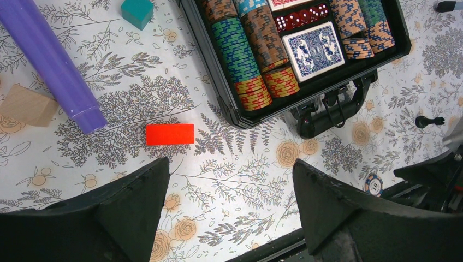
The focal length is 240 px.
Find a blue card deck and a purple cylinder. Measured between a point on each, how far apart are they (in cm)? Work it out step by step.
Blue card deck: pixel (312, 46), depth ≈ 32.8 cm
Purple cylinder: pixel (24, 23), depth ≈ 21.4 cm
Difference across the image ≈ 30.4 cm
Depth difference = 32.8 - 21.4 = 11.4 cm
Straight-line distance = √(difference across the image² + depth difference²) = √(30.4² + 11.4²) = 32.5 cm
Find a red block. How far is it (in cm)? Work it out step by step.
Position in the image: (164, 135)
Opposite edges: (146, 135), (193, 134)
Span in pixels = √((193 - 146)² + (135 - 134)²) = 47 px
Real span ≈ 5.3 cm
Distance from the camera = focal length × real span / span in pixels = 240 × 5.3 / 47 = 27.1 cm
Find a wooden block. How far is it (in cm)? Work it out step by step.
Position in the image: (28, 106)
Opposite edges: (22, 121), (34, 92)
Span in pixels = √((34 - 22)² + (121 - 92)²) = 31 px
Real span ≈ 2.9 cm
Distance from the camera = focal length × real span / span in pixels = 240 × 2.9 / 31 = 22.5 cm
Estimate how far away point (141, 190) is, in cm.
10.5
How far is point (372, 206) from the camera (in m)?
0.073
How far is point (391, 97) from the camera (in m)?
0.420
